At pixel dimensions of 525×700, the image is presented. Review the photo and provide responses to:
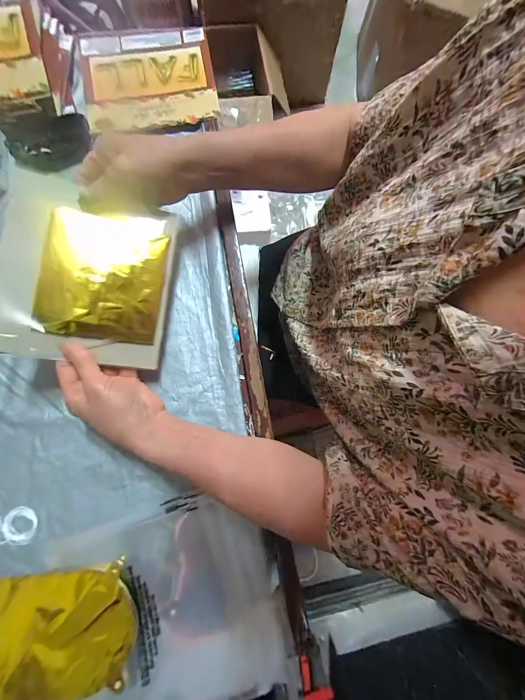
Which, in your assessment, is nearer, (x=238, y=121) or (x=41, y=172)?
(x=41, y=172)

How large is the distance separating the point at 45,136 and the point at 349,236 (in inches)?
17.93

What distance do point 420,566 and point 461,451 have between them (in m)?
0.092

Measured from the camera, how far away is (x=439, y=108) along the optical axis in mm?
217

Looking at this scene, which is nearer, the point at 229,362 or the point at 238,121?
the point at 229,362

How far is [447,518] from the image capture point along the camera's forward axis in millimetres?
191

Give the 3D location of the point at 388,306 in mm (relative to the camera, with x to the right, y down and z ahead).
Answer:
(109, -38, 234)

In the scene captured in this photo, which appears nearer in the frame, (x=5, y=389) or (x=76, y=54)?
(x=5, y=389)

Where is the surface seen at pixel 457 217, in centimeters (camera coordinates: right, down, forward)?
(13.7, -9.3, 18.8)

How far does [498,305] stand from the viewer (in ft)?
0.554

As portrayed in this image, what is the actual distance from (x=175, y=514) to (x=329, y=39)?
5.697 feet

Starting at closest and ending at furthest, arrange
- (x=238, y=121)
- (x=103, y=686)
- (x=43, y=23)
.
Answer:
(x=103, y=686)
(x=43, y=23)
(x=238, y=121)

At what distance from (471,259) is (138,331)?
322mm

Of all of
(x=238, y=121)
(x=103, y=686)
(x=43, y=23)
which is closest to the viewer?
(x=103, y=686)

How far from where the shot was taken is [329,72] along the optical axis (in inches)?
51.16

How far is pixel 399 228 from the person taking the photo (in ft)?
0.748

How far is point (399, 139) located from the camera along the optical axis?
0.817 ft

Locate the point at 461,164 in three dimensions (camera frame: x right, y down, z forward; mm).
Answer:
(147, -138, 198)

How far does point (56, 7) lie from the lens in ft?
3.356

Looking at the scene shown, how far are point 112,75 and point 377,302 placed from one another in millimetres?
520

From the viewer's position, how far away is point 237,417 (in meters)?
0.360

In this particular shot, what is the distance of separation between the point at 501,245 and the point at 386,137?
0.178m

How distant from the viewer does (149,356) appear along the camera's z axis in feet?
1.092
